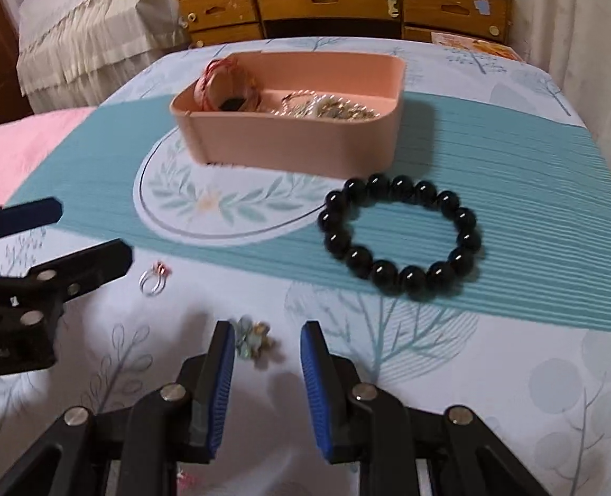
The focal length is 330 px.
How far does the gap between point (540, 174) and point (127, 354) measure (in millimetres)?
312

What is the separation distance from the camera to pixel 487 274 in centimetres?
16.0

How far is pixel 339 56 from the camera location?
0.259 m

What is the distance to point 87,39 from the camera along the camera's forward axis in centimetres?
103.8

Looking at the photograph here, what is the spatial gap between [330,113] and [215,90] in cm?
10.5

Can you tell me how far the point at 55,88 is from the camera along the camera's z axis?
1.333m

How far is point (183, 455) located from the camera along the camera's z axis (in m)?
0.062

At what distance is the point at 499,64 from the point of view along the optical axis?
1.094ft

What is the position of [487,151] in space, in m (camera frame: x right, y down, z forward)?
(0.148, -0.075, 0.222)

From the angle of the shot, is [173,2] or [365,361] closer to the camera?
[365,361]

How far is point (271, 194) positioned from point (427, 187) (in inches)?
4.03

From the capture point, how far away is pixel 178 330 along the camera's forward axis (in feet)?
0.528

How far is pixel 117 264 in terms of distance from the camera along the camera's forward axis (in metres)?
0.132

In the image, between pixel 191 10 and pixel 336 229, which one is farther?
pixel 191 10

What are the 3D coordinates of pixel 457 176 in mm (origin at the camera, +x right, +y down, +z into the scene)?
(109, -50, 208)

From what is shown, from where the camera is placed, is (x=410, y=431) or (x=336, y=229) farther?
(x=336, y=229)

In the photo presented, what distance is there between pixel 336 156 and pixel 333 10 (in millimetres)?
964
